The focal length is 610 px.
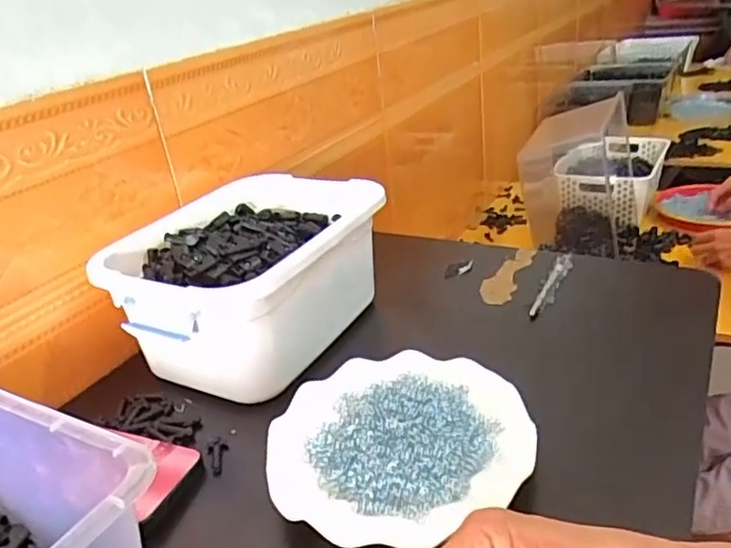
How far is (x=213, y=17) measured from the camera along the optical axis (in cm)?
140.2

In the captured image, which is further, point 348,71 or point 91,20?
point 91,20

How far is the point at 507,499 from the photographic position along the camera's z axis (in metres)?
0.385

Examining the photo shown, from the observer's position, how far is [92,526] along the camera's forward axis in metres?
0.241

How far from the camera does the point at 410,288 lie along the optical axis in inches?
25.92

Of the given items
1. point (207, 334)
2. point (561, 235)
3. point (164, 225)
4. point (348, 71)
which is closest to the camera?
point (207, 334)

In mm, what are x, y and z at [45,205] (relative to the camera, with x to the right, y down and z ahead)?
(-269, -57, 515)

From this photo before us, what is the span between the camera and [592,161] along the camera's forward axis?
1.345 meters

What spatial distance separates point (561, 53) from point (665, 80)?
55.6 cm

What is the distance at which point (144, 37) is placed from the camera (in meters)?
1.474

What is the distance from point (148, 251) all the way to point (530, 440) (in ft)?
1.214

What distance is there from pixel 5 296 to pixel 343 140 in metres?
0.507

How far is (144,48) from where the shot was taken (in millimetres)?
1483

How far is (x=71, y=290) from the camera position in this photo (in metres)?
0.542

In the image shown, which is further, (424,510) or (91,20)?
(91,20)

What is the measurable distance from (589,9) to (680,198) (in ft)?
3.340

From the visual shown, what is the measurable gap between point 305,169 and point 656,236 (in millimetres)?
706

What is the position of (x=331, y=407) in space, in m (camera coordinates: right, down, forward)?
(-0.026, 0.104, 0.479)

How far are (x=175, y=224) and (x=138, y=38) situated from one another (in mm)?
1068

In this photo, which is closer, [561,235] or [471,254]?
[471,254]

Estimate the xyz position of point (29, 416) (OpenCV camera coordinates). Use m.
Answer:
(-0.169, 0.072, 0.309)

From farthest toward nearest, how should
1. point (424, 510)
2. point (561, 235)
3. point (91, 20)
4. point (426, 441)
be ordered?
1. point (91, 20)
2. point (561, 235)
3. point (426, 441)
4. point (424, 510)

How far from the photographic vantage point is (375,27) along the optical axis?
3.018 feet
